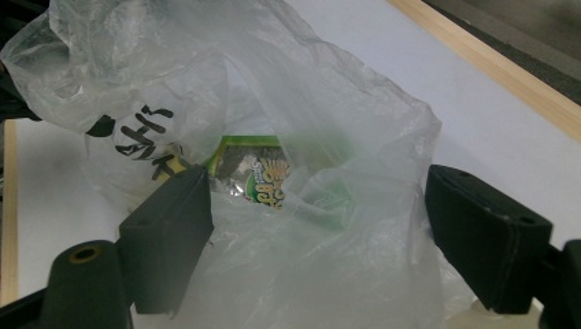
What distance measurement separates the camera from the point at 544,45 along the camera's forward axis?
1307 mm

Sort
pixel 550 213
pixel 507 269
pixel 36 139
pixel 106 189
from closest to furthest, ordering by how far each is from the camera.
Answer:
pixel 507 269, pixel 550 213, pixel 106 189, pixel 36 139

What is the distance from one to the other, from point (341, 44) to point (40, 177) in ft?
1.229

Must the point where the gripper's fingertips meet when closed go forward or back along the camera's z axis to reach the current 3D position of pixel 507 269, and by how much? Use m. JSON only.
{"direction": "back", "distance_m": 0.047}

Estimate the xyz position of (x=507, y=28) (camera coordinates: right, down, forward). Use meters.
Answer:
(1.019, -0.637, 1.384)

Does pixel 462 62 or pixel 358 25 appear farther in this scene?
pixel 358 25

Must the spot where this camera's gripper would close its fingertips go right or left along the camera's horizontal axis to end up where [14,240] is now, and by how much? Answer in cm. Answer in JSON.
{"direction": "left", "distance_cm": 27.9}

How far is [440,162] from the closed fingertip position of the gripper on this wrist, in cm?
21.5

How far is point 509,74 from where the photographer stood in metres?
0.347

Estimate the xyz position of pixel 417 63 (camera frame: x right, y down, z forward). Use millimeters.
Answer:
(149, -118, 349)

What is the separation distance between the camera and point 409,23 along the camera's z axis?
0.387 metres

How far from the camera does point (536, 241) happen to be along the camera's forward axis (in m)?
0.064

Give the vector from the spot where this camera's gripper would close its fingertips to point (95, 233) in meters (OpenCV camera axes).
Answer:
(-0.189, 0.058, 0.161)

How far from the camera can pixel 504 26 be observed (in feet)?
4.567

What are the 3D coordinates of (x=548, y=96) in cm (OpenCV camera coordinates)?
(28.7, -7.5, 32.8)

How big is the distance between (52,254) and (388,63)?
0.397 m

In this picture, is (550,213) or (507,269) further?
(550,213)

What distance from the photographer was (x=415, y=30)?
0.379 metres

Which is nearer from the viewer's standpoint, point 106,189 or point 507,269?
point 507,269

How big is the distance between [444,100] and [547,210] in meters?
0.137

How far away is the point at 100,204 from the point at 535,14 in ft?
5.664

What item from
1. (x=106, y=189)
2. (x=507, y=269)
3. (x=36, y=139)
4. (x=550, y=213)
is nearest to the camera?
(x=507, y=269)

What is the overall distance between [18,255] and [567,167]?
50.3 centimetres

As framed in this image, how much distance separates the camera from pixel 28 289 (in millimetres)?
253

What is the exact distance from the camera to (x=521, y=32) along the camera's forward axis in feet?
4.426

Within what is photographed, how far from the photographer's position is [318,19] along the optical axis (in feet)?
1.322

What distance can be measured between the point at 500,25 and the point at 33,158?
179.6 cm
